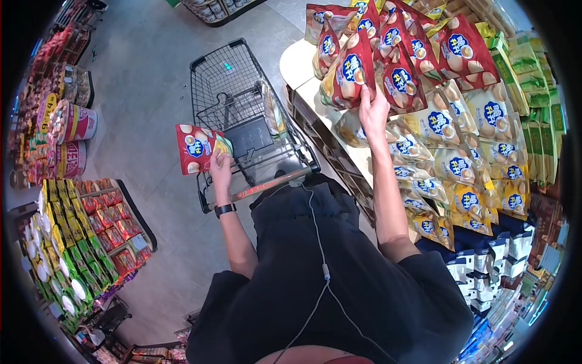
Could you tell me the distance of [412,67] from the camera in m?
0.361

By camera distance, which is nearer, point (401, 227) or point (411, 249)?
point (411, 249)

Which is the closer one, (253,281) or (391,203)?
(253,281)

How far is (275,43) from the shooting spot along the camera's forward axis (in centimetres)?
145.4

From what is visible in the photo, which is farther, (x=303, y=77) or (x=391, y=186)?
(x=303, y=77)

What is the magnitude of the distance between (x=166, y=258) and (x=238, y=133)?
1.921 metres

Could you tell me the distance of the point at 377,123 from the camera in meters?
0.363

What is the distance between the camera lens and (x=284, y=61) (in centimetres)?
73.1

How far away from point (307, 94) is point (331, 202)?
1.654 feet

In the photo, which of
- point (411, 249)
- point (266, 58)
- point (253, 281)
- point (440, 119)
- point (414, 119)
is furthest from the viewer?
point (266, 58)

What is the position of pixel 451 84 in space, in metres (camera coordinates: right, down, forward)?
(0.516, -0.294, 0.368)

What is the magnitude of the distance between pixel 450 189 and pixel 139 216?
9.041ft

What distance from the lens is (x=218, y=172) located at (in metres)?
0.505

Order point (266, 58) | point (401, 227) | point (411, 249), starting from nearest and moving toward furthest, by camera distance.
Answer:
point (411, 249) < point (401, 227) < point (266, 58)

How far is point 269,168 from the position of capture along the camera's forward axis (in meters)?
1.506

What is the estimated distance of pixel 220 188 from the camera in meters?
0.489

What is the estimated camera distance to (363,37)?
13.38 inches

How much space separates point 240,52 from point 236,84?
224 mm

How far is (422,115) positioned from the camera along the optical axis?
48.3 cm

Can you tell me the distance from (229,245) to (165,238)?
1.804 meters

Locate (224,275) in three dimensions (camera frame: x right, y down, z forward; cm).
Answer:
(-14.5, 21.8, 35.0)

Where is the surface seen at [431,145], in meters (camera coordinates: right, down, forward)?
(0.530, -0.119, 0.543)

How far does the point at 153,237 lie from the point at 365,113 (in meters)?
2.342
